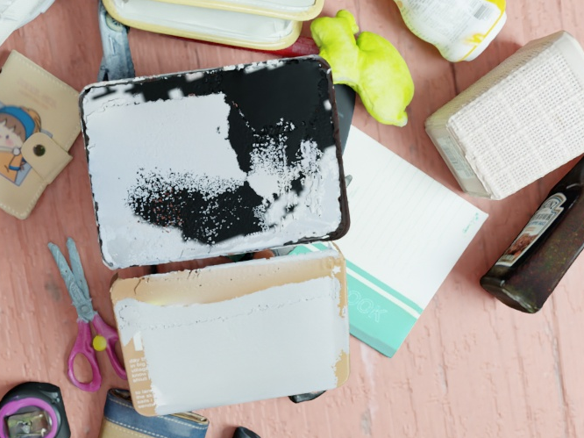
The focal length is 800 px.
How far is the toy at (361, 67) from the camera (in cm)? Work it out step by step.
Endpoints: (313, 19), (408, 105)
Real size ≈ 10.1 cm
Size in the image = √((408 - 313)² + (105 - 19)²) = 128 px
Depth = focal length × real size / size in the image = 800 × 10.1 / 128 = 63.1 cm
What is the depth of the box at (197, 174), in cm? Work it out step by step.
Endpoints: (90, 184), (343, 149)
Real size ≈ 18.9 cm
Size in the image = √((343 - 90)² + (184 - 149)²) = 255 px
Depth = focal length × real size / size in the image = 800 × 18.9 / 255 = 59.3 cm
